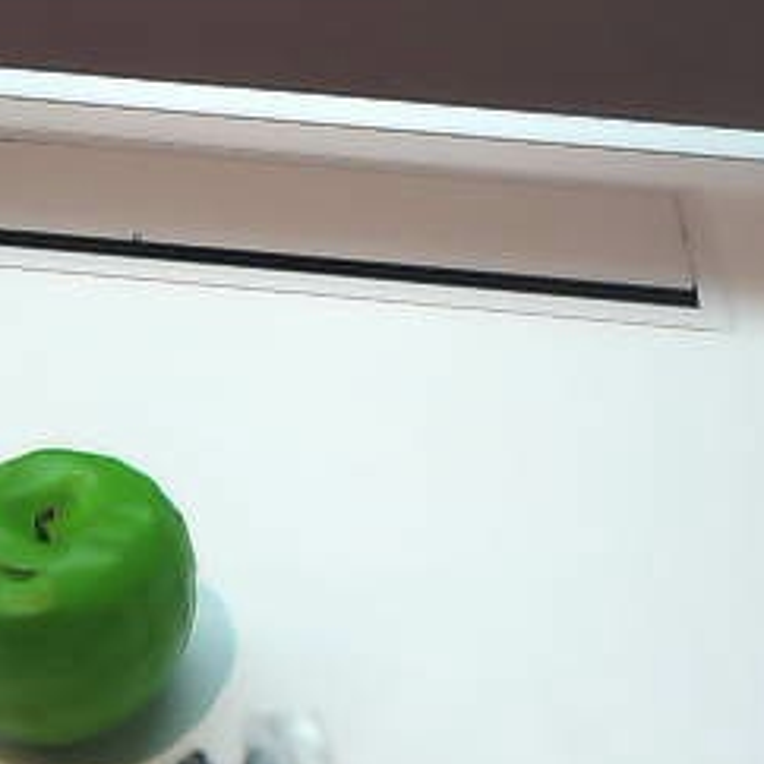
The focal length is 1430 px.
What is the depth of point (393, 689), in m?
0.442
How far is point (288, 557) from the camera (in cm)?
48.6
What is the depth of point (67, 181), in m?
0.681
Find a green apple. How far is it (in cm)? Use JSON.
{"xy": [58, 598], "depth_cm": 38.0}
